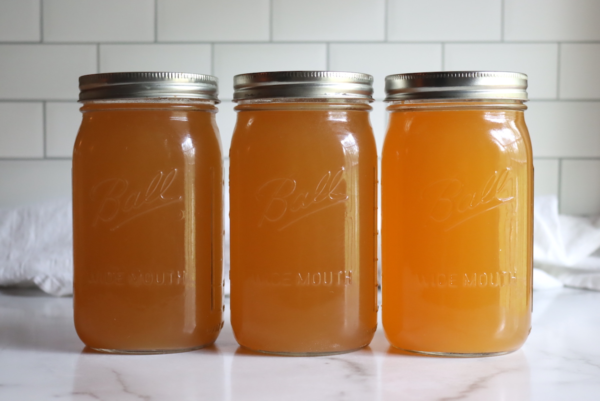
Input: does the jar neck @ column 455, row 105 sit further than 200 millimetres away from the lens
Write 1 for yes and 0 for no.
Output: 1
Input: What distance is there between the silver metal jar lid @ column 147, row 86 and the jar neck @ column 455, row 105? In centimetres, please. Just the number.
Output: 19.2
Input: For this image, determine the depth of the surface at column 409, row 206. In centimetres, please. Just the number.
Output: 61.5
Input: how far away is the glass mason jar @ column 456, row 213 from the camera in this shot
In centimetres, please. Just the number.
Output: 60.5
